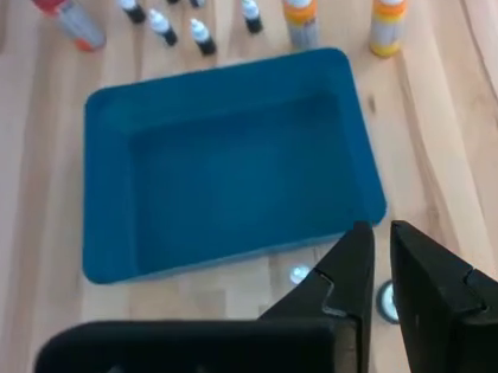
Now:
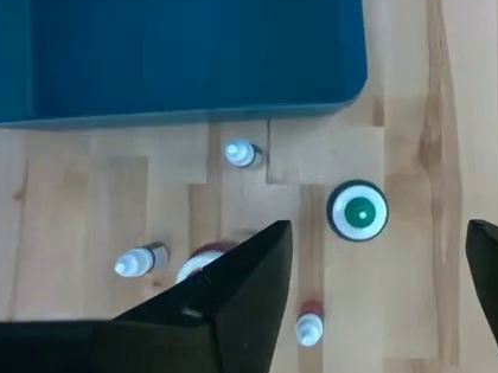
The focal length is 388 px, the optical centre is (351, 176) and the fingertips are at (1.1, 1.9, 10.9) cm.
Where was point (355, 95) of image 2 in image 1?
[380, 219]
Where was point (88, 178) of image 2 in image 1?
[180, 311]
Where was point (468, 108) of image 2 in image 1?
[458, 211]
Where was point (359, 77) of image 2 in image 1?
[382, 206]
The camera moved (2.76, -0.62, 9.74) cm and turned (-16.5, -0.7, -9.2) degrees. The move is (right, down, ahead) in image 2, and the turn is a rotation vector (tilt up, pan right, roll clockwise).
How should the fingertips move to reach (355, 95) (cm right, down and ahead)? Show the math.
Match in image 1: (380, 219)
Lens distortion: small
Without the rotation = (380, 219) rotated by (16.5, 0.7, 9.2) degrees = (387, 111)
Shift in x = 387 − 355 = 32 px
Pixels from centre = 387 − 351 = 36 px
Depth = (focal length × move right − pixels from centre × move ahead) ÷ shift = (388 × 2.76 − 36 × 9.74) ÷ 32 = (1070.88 − 350.64) ÷ 32 = 720.24 ÷ 32 = 22.5 cm
Right of the camera = (x − centre x) × depth ÷ focal length = (355 − 351) × 22.5 ÷ 388 = 0.2 cm
Down from the camera = (y − centre y) × depth ÷ focal length = (95 − 176) × 22.5 ÷ 388 = -4.7 cm
Offset = (right, down, depth) − fingertips = (0.2, -4.7, 22.5) − (1.1, 1.9, 10.9) = (-0.9, -6.6, 11.6) cm
Between the fingers? no
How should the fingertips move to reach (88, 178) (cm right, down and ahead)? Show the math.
Match in image 1: (180, 311)
Lens distortion: small
Without the rotation = (180, 311) rotated by (16.5, 0.7, 9.2) degrees = (184, 168)
Shift in x = 184 − 88 = 96 px
Pixels from centre = 184 − 351 = -167 px
Depth = (focal length × move right − pixels from centre × move ahead) ÷ shift = (388 × 2.76 − (-167) × 9.74) ÷ 96 = (1070.88 − (-1626.58)) ÷ 96 = 2697.46 ÷ 96 = 28.1 cm
Right of the camera ≈ -19.3 cm
Down from the camera ≈ 0.1 cm
Offset = (right, down, depth) − fingertips = (-19.3, 0.1, 28.1) − (1.1, 1.9, 10.9) = (-20.4, -1.8, 17.2) cm
Between the fingers? no
